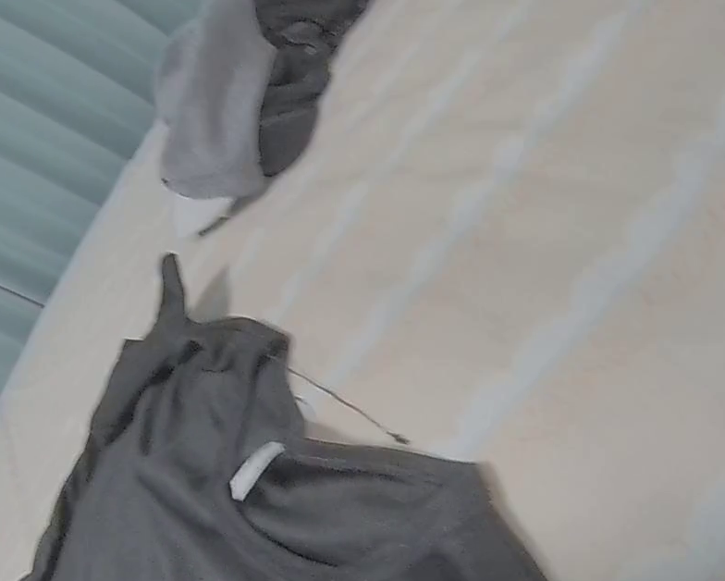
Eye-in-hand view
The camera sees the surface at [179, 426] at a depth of 28.5 centimeters.
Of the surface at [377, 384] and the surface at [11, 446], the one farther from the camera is the surface at [11, 446].
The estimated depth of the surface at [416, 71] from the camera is 31.1 centimeters.
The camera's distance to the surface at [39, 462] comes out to 52.2 centimeters.
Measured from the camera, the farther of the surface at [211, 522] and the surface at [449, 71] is the surface at [449, 71].
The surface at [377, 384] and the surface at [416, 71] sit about 21.5 centimeters from each other.
